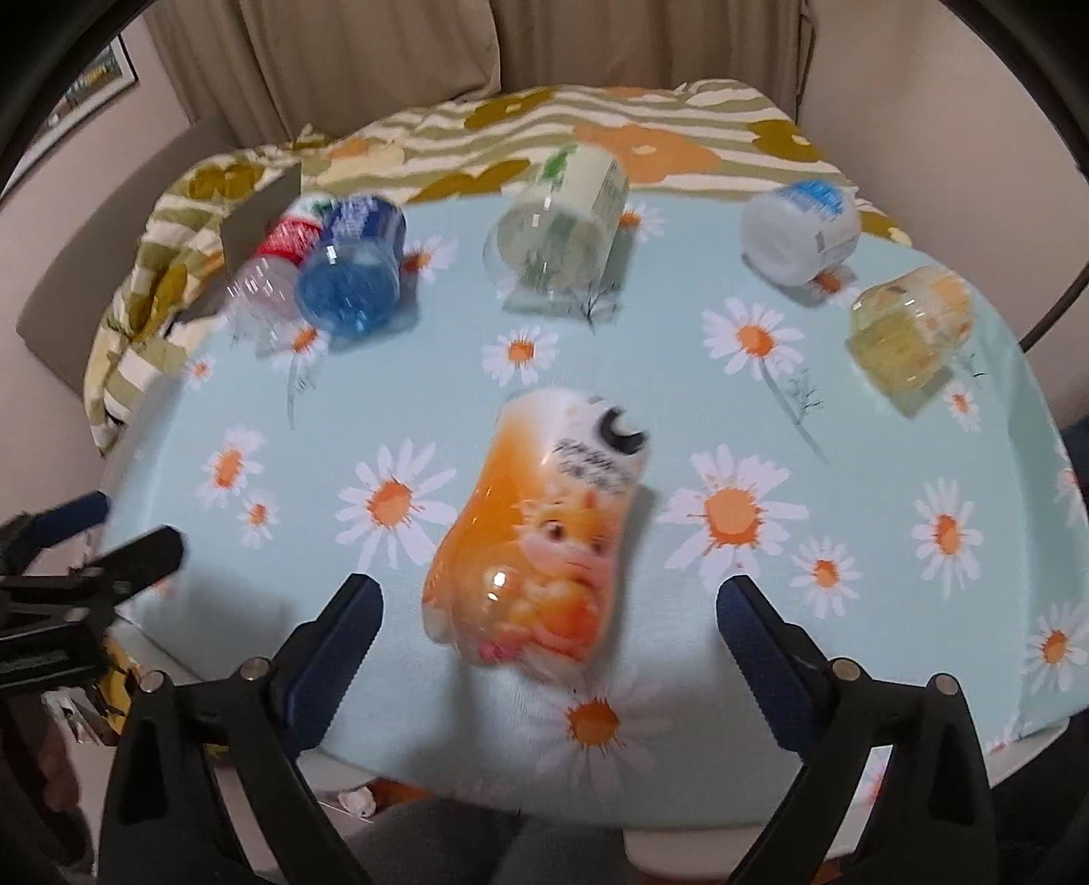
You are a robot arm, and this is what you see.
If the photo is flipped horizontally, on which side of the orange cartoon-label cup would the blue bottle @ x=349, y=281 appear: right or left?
right
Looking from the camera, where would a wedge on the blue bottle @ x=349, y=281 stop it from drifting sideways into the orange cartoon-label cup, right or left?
right
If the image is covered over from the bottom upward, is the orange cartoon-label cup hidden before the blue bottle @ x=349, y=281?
yes
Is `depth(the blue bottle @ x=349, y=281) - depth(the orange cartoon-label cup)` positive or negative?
positive
